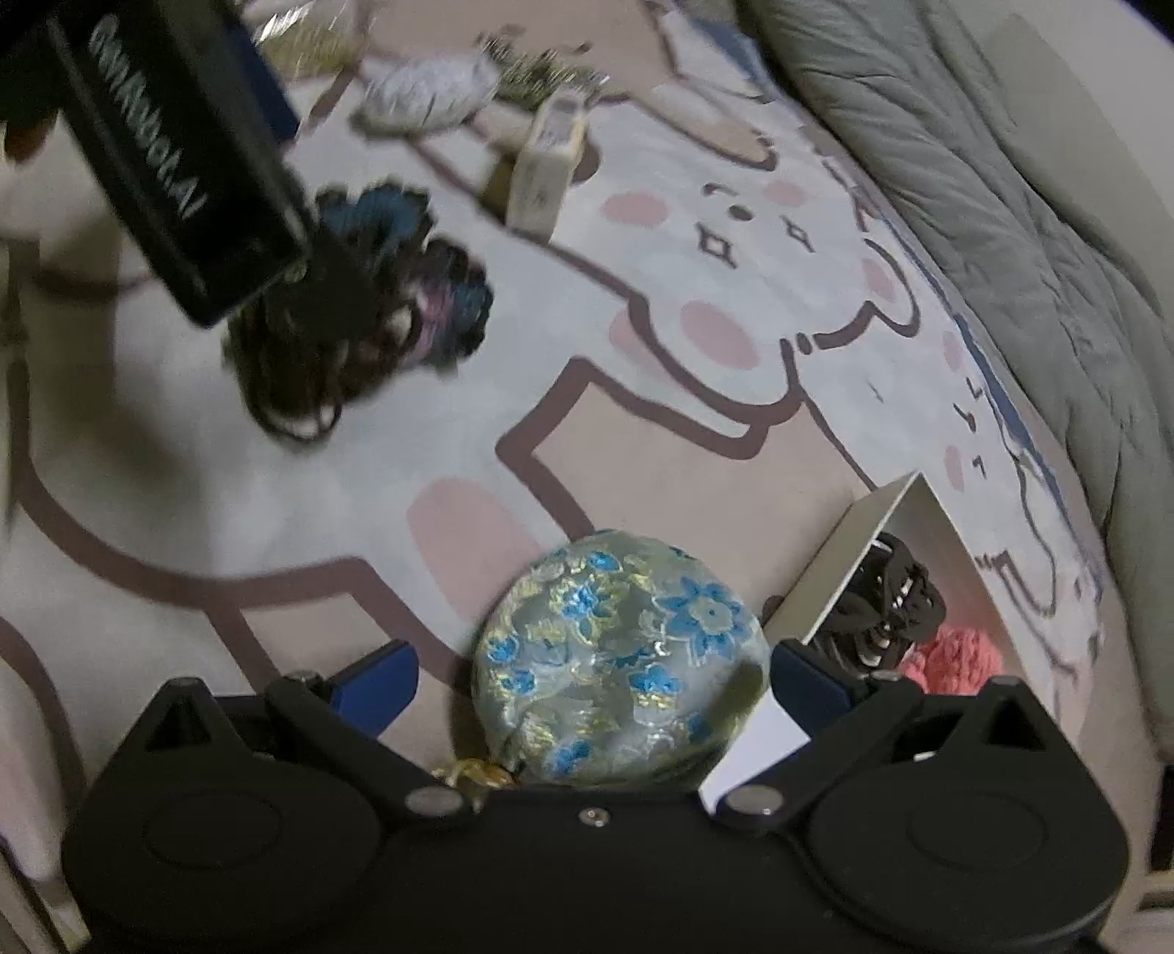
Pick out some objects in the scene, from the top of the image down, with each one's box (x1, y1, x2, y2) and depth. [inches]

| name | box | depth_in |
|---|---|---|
| small white box | [506, 87, 587, 241] | 8.4 |
| white open box | [700, 473, 1025, 812] | 10.6 |
| round floral case | [473, 531, 769, 786] | 5.6 |
| pink hair tie | [900, 625, 1004, 695] | 9.5 |

